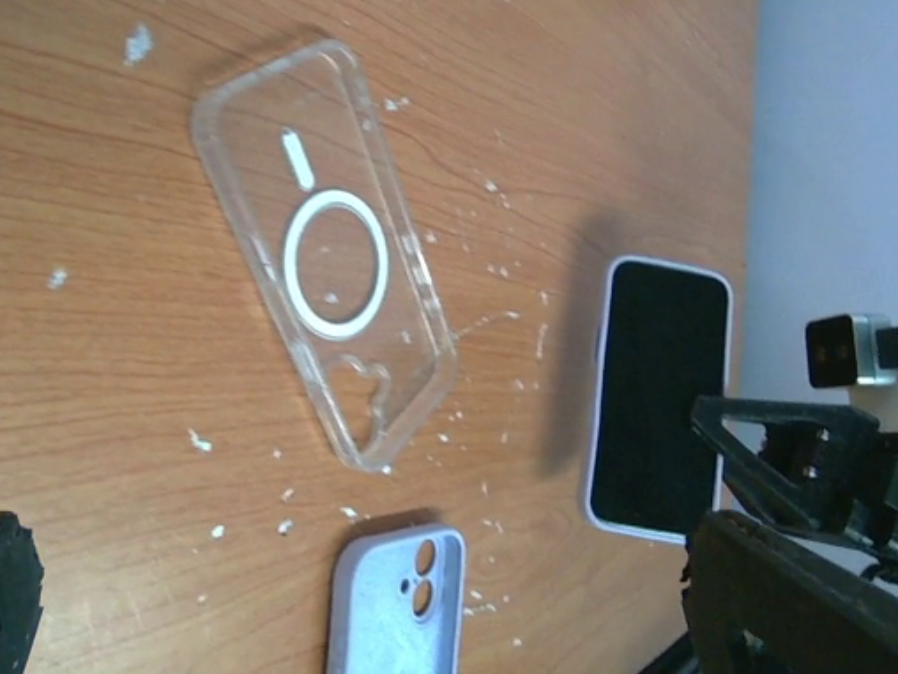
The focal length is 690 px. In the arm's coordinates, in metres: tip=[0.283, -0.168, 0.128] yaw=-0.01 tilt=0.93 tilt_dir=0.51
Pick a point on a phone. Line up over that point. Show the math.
Phone: pixel (653, 476)
Going straight down, the gripper lands at: (3, 434)
Error right in the picture: about 0.309 m
Error up in the picture: about -0.064 m
Picture right, in the arm's axes = (cos(yaw), sin(yaw)) = (cos(-0.01), sin(-0.01)) = (1.000, -0.010)
Picture up, in the arm's axes = (-sin(yaw), cos(yaw)) = (0.010, 1.000)
Move = error right * picture right + error up * picture up = 0.309 * (1.000, -0.010) + (-0.064) * (0.010, 1.000) = (0.308, -0.067) m
New position = tip + move = (0.283, -0.168) + (0.308, -0.067) = (0.591, -0.235) m
Length of the move = sqrt(0.308^2 + (-0.067)^2) = 0.315 m
Lined up to begin with (within 0.02 m)? 0.315 >= 0.02, so no
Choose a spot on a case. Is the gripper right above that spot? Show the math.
Case: pixel (289, 138)
Going straight down, the gripper lands at: (3, 434)
Error right in the picture: about 0.096 m
Error up in the picture: about 0.089 m
Picture right, in the arm's axes = (cos(yaw), sin(yaw)) = (cos(-0.01), sin(-0.01)) = (1.000, -0.010)
Picture up, in the arm's axes = (-sin(yaw), cos(yaw)) = (0.010, 1.000)
Move = error right * picture right + error up * picture up = 0.096 * (1.000, -0.010) + 0.089 * (0.010, 1.000) = (0.097, 0.088) m
New position = tip + move = (0.283, -0.168) + (0.097, 0.088) = (0.380, -0.080) m
Length of the move = sqrt(0.097^2 + 0.088^2) = 0.131 m
Lined up (within 0.02 m)? 0.131 >= 0.02, so no
